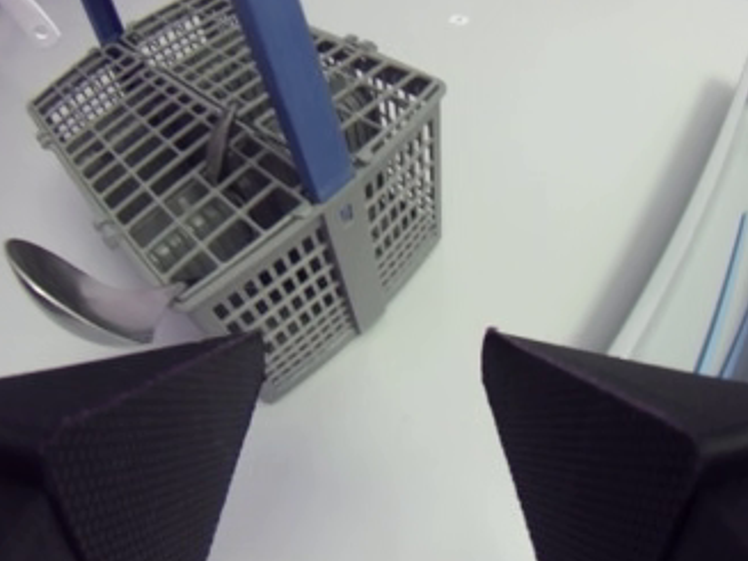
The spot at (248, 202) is 0.119 meters above the table.
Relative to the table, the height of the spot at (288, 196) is 0.121 meters.
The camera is 0.261 meters above the table.
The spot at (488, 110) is 0.000 meters above the table.
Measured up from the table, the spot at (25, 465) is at 0.220 meters.
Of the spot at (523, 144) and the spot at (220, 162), the spot at (220, 162) is higher.
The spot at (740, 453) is 0.208 meters above the table.
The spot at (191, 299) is 0.119 meters above the table.
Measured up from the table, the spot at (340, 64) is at 0.120 meters.
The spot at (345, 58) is 0.121 meters above the table.
